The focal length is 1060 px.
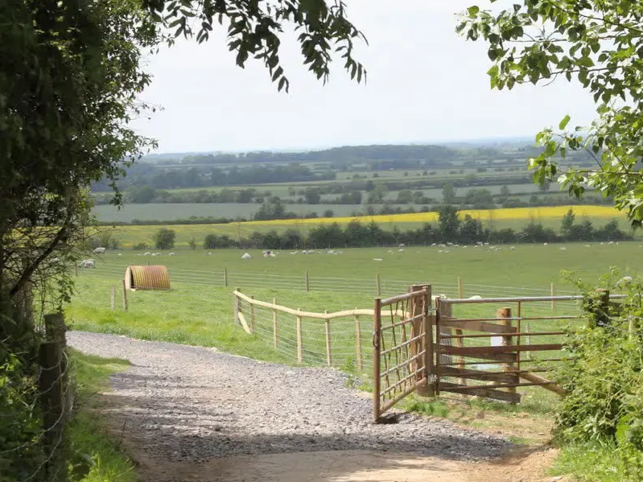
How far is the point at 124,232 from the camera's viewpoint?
62273 millimetres

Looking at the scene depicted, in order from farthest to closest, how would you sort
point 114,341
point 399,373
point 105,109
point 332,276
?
point 332,276
point 114,341
point 399,373
point 105,109

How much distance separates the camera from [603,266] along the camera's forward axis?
177 ft

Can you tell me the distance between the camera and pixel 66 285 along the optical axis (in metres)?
9.97

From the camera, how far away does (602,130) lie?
9781mm

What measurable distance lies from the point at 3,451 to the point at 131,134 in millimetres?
5204

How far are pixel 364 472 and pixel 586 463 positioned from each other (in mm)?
2113

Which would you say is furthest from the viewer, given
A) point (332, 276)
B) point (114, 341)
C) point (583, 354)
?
point (332, 276)

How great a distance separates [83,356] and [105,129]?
1070 cm

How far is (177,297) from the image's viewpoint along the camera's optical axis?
4378cm

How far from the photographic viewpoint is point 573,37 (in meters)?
9.04

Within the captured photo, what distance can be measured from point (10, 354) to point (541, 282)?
5311cm

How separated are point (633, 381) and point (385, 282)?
150 feet

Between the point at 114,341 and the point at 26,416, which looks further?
the point at 114,341

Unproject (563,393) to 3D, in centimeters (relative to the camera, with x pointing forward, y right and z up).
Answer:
(1174, 271, -171)

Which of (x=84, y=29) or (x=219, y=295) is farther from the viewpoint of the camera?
(x=219, y=295)

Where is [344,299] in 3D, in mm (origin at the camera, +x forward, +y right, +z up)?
(45982, 1023, -2547)

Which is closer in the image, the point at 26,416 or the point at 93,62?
the point at 93,62

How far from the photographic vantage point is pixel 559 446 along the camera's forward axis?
1120cm

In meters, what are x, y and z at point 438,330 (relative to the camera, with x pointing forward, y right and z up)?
(16.12, 1.78, -1.36)

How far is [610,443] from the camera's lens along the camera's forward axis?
9.97 meters

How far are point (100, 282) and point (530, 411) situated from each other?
1380 inches

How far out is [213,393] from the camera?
16503mm
